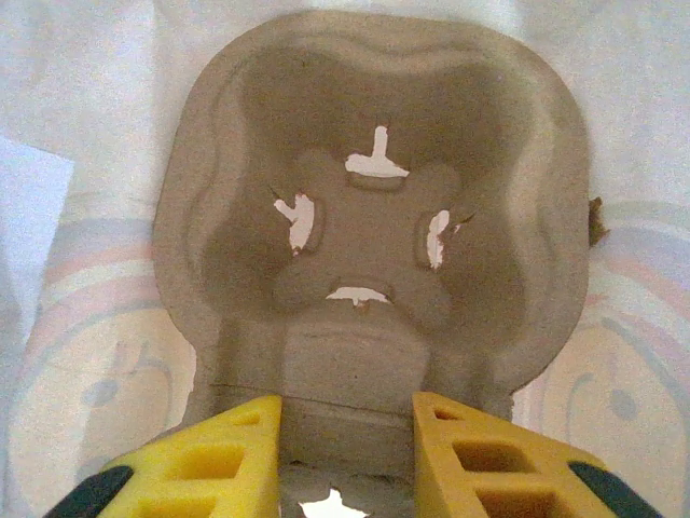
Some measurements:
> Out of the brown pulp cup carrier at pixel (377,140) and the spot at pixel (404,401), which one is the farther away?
brown pulp cup carrier at pixel (377,140)
